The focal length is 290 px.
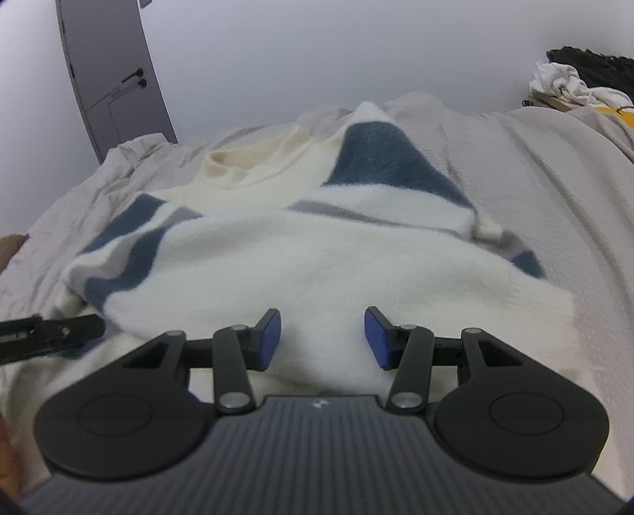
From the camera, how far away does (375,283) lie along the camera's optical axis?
154 millimetres

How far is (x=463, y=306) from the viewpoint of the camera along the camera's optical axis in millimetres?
141

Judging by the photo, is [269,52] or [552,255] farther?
[269,52]

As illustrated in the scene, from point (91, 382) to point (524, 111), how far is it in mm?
670

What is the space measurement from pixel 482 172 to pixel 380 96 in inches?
29.79

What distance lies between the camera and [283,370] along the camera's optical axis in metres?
0.13

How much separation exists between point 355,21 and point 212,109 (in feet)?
2.38

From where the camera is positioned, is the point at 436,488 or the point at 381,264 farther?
the point at 381,264

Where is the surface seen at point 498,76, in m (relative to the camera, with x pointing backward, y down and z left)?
(-0.742, -0.580, -0.593)

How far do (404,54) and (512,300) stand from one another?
963 mm

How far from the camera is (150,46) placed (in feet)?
3.31

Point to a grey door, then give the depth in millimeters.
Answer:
[111,79], 1180 millimeters

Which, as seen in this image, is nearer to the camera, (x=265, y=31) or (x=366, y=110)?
(x=366, y=110)

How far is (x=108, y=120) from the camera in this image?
4.492ft

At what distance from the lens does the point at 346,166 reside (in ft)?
0.92

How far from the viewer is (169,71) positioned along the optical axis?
1083 millimetres

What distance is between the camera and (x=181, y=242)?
0.21 metres

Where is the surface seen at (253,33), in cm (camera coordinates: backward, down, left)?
(-89.2, -82.8, 27.0)
